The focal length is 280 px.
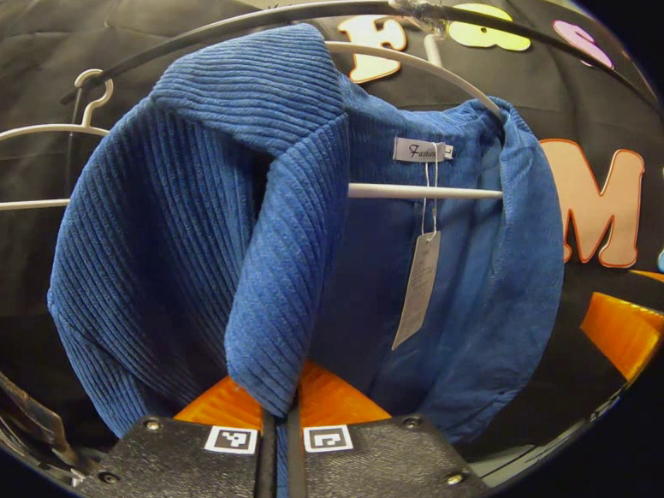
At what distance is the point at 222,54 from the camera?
0.221 ft

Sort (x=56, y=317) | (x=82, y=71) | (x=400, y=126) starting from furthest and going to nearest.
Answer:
(x=82, y=71) > (x=400, y=126) > (x=56, y=317)

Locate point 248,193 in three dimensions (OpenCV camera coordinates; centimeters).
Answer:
(-2.6, -2.0, 8.2)

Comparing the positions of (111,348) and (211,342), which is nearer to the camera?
(111,348)

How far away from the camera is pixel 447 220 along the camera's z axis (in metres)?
0.18

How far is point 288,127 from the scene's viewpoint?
74mm

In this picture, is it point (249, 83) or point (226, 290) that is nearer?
point (249, 83)

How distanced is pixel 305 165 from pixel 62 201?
276 millimetres

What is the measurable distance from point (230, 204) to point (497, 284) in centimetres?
19.1

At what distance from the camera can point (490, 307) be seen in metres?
0.18

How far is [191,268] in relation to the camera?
9.3cm

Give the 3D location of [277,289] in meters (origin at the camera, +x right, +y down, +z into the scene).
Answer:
(-0.016, 0.014, 0.079)

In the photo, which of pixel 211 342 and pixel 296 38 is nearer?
pixel 296 38

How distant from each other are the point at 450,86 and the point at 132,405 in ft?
2.53

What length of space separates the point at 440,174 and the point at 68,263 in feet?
0.66

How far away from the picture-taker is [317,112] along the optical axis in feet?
0.25

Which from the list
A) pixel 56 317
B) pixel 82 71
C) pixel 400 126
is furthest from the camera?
pixel 82 71

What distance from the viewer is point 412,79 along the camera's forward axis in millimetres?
556

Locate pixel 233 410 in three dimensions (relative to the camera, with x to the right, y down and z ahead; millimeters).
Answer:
(-31, 67, 78)

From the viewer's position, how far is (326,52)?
78 mm

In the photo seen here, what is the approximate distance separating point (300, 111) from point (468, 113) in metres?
0.17

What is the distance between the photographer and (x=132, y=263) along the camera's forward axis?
79 mm

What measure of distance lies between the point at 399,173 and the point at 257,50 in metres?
0.10
